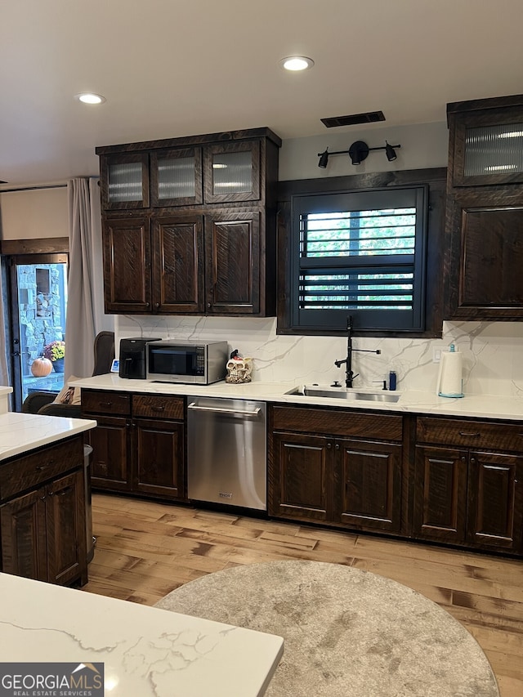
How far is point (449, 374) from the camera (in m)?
3.545
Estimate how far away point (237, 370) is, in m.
4.180
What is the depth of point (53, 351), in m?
5.941
